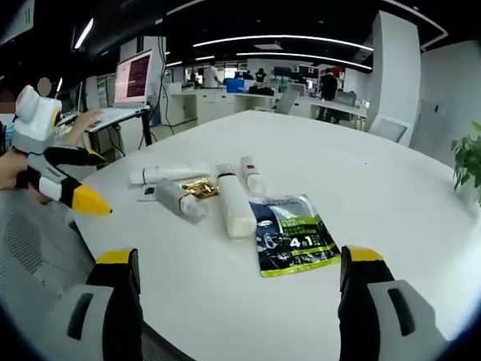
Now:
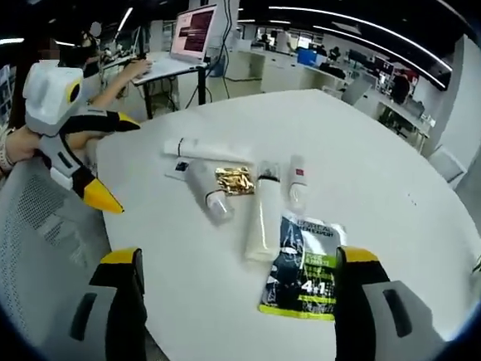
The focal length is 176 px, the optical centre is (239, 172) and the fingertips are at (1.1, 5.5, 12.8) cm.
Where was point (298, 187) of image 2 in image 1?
[253, 176]
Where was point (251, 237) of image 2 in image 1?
[229, 215]
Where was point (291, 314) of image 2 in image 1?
[291, 271]
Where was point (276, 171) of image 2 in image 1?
[230, 168]
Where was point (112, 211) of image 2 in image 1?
[100, 212]
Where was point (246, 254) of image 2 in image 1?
[229, 231]
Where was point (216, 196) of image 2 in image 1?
[188, 198]
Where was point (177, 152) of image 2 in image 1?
[143, 180]
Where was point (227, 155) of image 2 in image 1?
[187, 172]
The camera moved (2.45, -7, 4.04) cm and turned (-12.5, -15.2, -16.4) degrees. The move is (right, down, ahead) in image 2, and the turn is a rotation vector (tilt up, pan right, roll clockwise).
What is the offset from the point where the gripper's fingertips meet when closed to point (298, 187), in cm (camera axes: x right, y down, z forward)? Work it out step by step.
Match in image 1: (253, 176)
Lens distortion: small
Without the rotation = (253, 176) rotated by (12.5, 15.2, 16.4) degrees = (306, 148)
Disparity in y = 148 - 187 = -39 px
Pixels from centre = 148 - 172 = -24 px
Depth = (focal length × move down - pixels from centre × move ahead) / disparity = (176 × (-7) - (-24) × 4.04) / (-39) = (-1232 - (-96.96)) / (-39) = -1135.04 / (-39) = 29.1 cm
Right of the camera ≈ 10.2 cm
Down from the camera ≈ 2.6 cm
From the fingertips = (right, down, depth) - fingertips = (10.2, 2.6, 29.1) - (1.1, 5.5, 12.8) = (9.1, -2.9, 16.3) cm
If I closed now, would that point be between the fingertips? no
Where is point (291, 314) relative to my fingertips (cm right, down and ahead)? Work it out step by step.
Match in image 1: (291, 271)
Lens distortion: too large to triangulate
Estimated depth ≈ 15.6 cm
Right of the camera ≈ 6.4 cm
Down from the camera ≈ 17.6 cm
From the fingertips = (right, down, depth) - fingertips = (6.4, 17.6, 15.6) - (1.1, 5.5, 12.8) = (5.3, 12.1, 2.8) cm
If I closed now, would that point be between the fingertips? no
